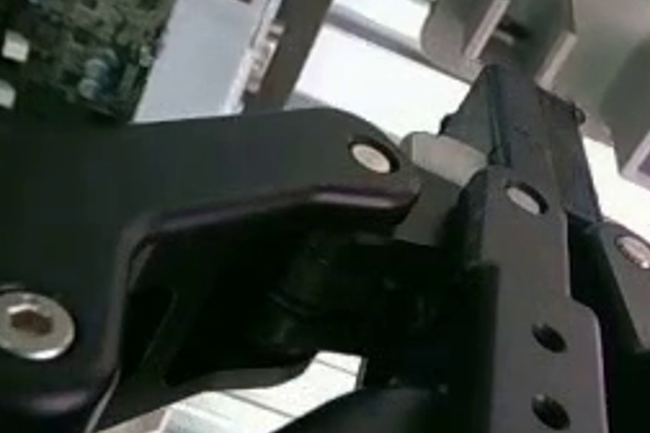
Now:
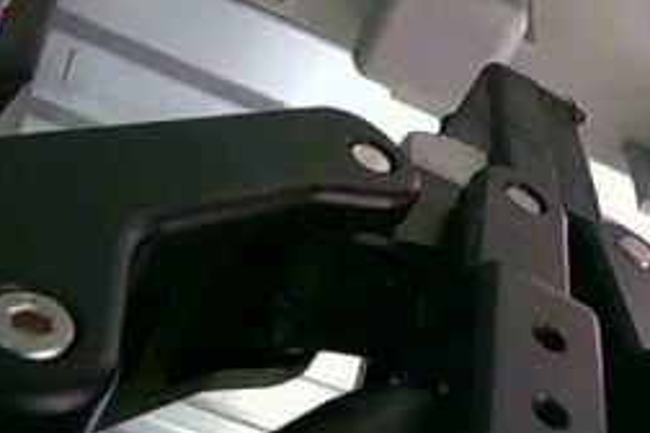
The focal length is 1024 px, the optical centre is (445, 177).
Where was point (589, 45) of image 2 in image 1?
out of view
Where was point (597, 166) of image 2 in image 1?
out of view
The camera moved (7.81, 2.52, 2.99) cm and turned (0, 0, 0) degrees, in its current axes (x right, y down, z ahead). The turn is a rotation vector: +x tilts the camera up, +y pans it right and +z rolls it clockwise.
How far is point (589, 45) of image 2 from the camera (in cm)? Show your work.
Same point in image 1: out of view, so can't triangulate
Depth ≈ 35.8 cm
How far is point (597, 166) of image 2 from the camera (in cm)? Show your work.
Same point in image 1: out of view, so can't triangulate
Depth ≈ 38.9 cm
